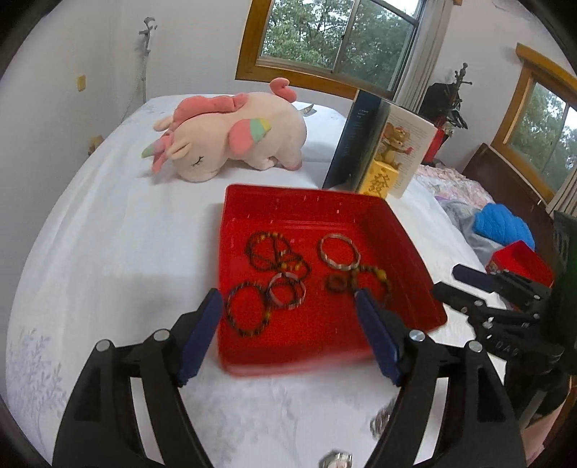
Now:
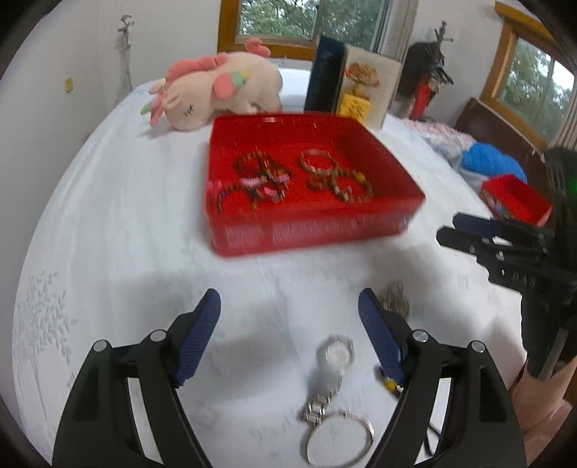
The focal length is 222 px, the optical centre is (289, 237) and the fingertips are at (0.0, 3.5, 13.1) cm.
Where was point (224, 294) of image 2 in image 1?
[233, 413]
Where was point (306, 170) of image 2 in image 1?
[325, 263]
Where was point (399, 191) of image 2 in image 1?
[420, 301]
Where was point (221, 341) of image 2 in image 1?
[230, 454]
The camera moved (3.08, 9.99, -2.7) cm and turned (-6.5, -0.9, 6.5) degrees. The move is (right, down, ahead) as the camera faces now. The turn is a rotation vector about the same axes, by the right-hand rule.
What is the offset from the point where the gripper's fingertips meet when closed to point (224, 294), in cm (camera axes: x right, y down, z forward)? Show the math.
Match in image 1: (233, 413)
Lens distortion: too large to triangulate
Estimated depth ≈ 20.4 cm
Right of the camera ≈ -6.3 cm
Down from the camera ≈ 5.6 cm
From the fingertips = (right, down, depth) − fingertips = (-6.3, 5.6, 20.4) − (0.0, 3.5, 13.1) = (-6.3, 2.1, 7.3) cm
If I closed now, would that point be between the fingertips? no
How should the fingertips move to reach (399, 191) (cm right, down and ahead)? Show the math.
Match in image 1: (420, 301)
Lens distortion: too large to triangulate
Estimated depth ≈ 27.5 cm
Right of the camera ≈ 15.2 cm
Down from the camera ≈ -6.3 cm
From the fingertips = (right, down, depth) − fingertips = (15.2, -6.3, 27.5) − (0.0, 3.5, 13.1) = (15.2, -9.8, 14.4) cm
If I closed now, would that point be between the fingertips? no
